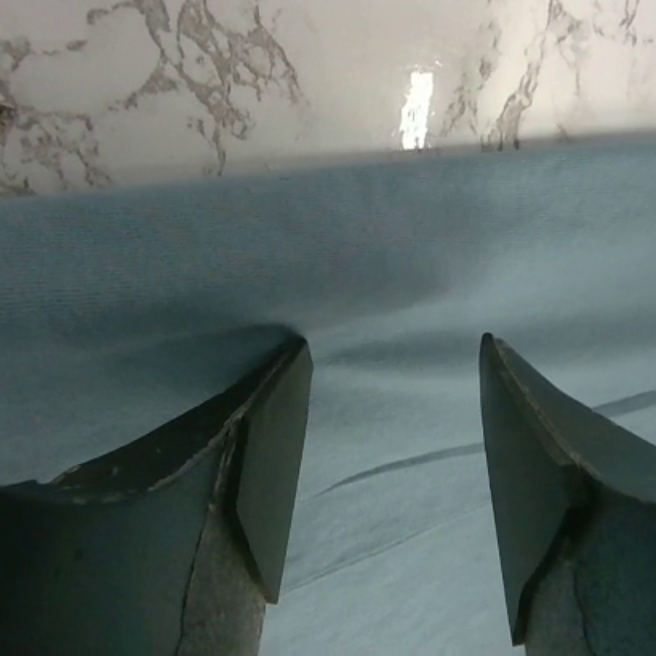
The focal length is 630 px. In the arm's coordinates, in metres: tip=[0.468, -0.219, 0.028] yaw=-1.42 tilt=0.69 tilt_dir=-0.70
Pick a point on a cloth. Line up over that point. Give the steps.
Cloth: pixel (52, 327)
Going straight down, the gripper lands at: (363, 330)
Offset right in the image ≈ -0.066 m
Offset up in the image ≈ 0.024 m
Image right, in the arm's axes = (cos(yaw), sin(yaw)) = (cos(-1.42), sin(-1.42)) = (0.150, -0.989)
Image up, in the arm's axes = (-sin(yaw), cos(yaw)) = (0.989, 0.150)
Move = offset right × image right + offset up × image up = -0.066 × (0.150, -0.989) + 0.024 × (0.989, 0.150) = (0.014, 0.069) m
Target = tip + move = (0.468, -0.219) + (0.014, 0.069) = (0.482, -0.150) m
Length of the move = √(0.014² + 0.069²) = 0.070 m
Lined up before moving (within 0.02 m)? 0.070 ≥ 0.02, so no
